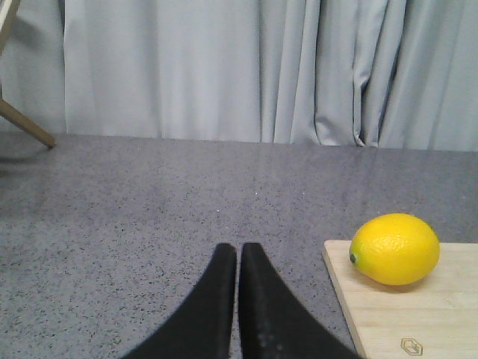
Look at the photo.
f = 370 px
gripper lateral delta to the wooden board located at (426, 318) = Right 16.8 centimeters
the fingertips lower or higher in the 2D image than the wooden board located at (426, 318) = Higher
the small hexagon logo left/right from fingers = Right 14.2 centimeters
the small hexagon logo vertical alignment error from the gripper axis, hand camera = Down 17.2 centimeters
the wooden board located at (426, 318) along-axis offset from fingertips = 16.1 centimeters
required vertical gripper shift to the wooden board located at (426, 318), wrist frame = Down 17.1 centimeters
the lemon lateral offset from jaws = Right 14.4 centimeters
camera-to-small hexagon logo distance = 30.2 centimeters
